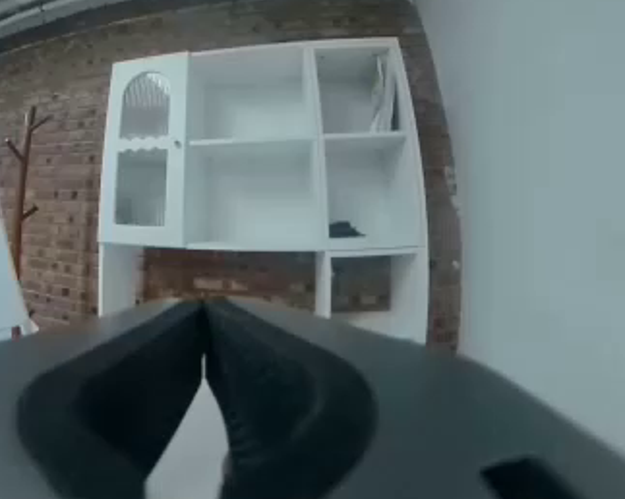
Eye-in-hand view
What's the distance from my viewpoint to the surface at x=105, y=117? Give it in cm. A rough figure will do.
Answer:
100 cm
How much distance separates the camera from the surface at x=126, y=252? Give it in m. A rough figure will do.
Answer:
0.94 m
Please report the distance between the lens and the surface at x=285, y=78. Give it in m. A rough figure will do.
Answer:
0.98 m
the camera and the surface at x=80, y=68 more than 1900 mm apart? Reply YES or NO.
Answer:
NO
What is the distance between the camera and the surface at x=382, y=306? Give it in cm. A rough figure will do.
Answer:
119 cm
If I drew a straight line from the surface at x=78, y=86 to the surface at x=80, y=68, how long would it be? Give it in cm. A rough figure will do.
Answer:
11 cm
